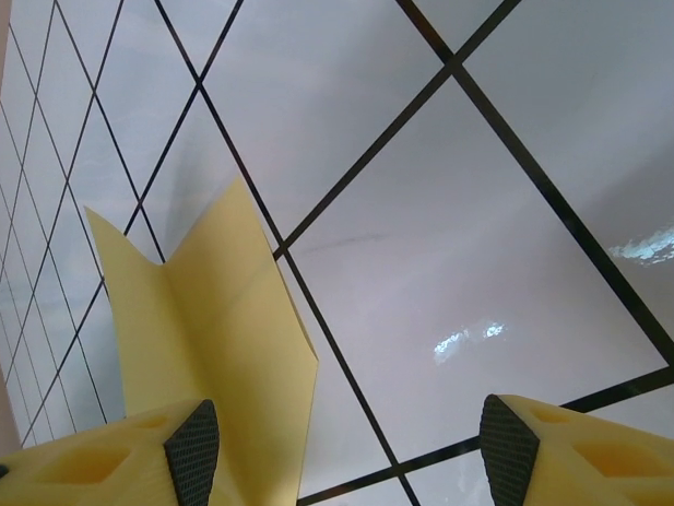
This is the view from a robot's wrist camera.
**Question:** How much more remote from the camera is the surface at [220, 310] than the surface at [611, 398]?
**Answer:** about 120 millimetres

